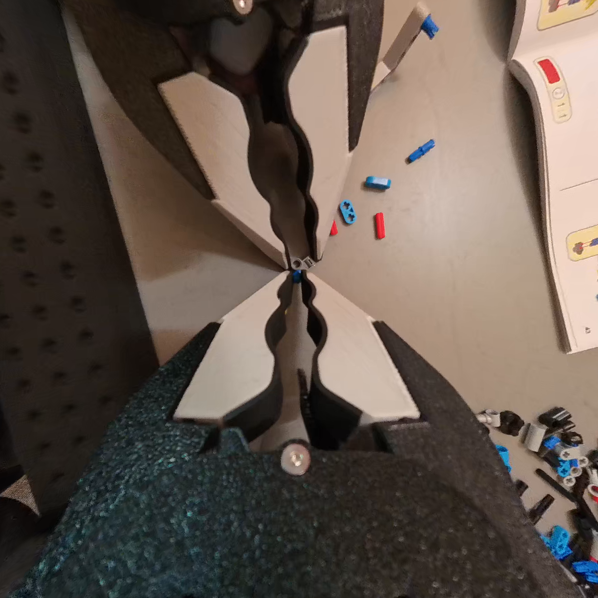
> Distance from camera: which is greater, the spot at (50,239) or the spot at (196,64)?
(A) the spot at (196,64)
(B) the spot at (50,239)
(B) the spot at (50,239)
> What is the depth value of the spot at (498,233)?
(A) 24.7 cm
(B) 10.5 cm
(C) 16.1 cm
(C) 16.1 cm
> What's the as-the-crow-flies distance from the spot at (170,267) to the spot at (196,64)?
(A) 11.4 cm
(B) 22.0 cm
(A) 11.4 cm
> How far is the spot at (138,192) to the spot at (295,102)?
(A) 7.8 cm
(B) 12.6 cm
(B) 12.6 cm
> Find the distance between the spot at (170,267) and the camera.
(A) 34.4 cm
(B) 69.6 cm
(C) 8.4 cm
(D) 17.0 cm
(D) 17.0 cm
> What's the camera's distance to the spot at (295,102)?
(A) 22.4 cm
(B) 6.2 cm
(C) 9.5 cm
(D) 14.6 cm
(C) 9.5 cm
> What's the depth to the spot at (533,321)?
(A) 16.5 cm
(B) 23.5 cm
(A) 16.5 cm
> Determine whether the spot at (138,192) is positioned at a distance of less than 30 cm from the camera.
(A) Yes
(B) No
(A) Yes
